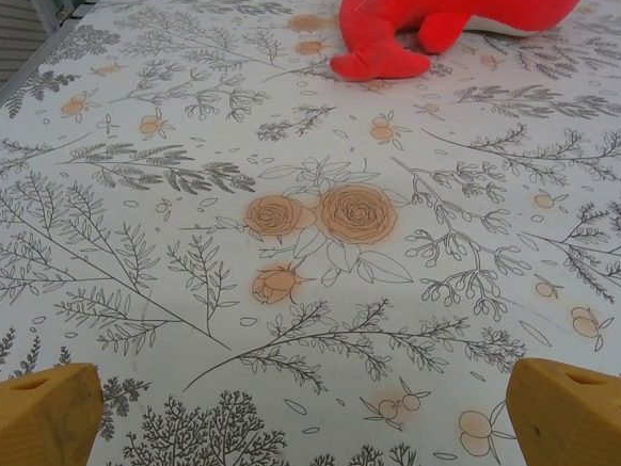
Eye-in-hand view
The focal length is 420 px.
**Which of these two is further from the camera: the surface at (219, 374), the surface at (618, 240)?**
The surface at (618, 240)

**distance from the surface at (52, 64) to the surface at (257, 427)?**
11.4 inches

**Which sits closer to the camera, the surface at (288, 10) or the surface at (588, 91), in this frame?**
The surface at (588, 91)

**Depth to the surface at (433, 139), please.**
9.7 inches

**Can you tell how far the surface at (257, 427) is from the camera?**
5.8 inches

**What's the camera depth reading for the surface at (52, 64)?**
11.5 inches

